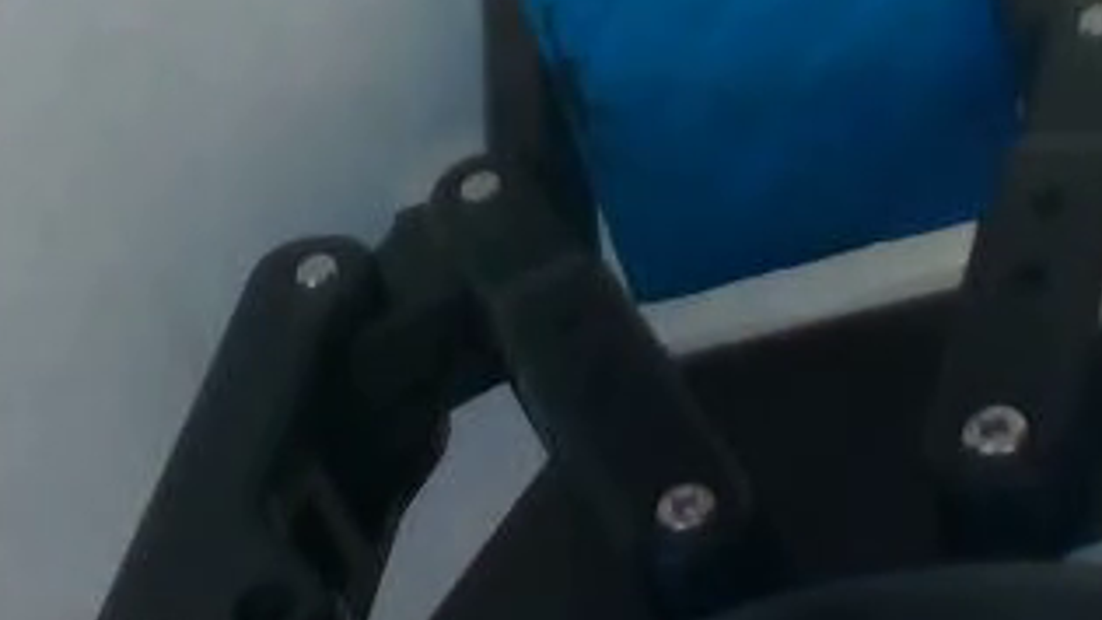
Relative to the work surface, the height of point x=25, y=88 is 0 mm.
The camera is 259 mm above the work surface.
